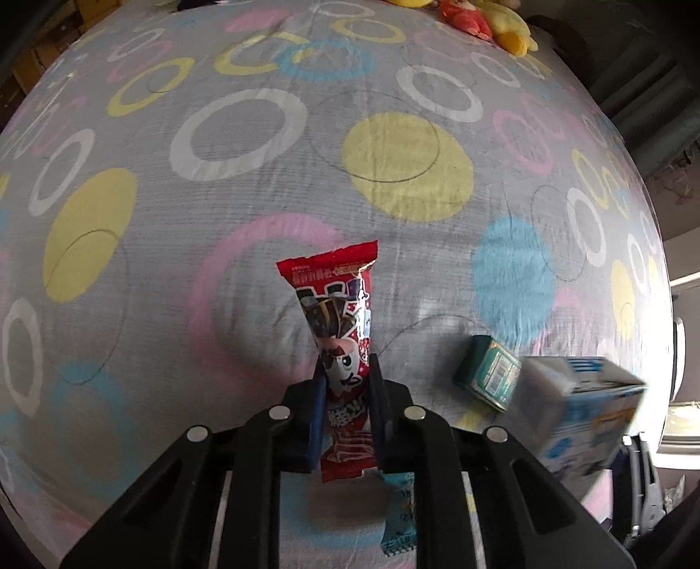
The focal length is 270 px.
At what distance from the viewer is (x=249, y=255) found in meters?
0.145

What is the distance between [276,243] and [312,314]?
6.7 centimetres

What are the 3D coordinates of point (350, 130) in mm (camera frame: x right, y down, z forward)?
(2, -124, 176)

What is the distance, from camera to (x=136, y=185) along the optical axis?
0.139 metres

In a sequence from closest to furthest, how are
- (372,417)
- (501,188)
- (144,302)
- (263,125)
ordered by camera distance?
1. (372,417)
2. (144,302)
3. (263,125)
4. (501,188)

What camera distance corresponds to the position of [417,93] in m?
0.203

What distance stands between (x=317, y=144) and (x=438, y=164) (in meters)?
0.094

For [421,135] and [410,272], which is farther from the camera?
[421,135]

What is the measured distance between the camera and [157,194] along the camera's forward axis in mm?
141

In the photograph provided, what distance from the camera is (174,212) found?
0.141m

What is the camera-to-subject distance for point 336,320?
0.327 feet

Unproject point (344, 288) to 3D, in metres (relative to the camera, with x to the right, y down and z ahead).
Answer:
(-0.001, -0.002, 0.100)

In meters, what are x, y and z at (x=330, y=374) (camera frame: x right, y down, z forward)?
(-0.007, 0.031, 0.102)

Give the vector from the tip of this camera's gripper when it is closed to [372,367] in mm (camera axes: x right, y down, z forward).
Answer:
(11, -5, -23)

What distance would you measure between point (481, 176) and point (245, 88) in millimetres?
218

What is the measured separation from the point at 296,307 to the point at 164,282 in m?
0.083

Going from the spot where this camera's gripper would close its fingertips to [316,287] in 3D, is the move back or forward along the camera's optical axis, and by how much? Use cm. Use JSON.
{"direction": "back", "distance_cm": 3.1}

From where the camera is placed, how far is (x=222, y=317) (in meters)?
0.136

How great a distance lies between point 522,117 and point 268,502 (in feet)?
1.382

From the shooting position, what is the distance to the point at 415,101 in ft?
0.652

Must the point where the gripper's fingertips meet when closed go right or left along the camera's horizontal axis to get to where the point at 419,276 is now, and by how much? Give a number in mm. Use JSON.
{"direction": "right", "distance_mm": 45}

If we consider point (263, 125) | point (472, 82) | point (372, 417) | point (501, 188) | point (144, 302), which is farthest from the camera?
point (472, 82)

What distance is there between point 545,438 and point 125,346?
240 mm

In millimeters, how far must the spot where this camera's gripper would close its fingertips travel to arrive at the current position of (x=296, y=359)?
28

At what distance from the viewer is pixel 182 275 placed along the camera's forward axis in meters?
0.135

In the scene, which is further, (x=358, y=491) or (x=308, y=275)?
(x=358, y=491)

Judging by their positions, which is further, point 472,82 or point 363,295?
point 472,82
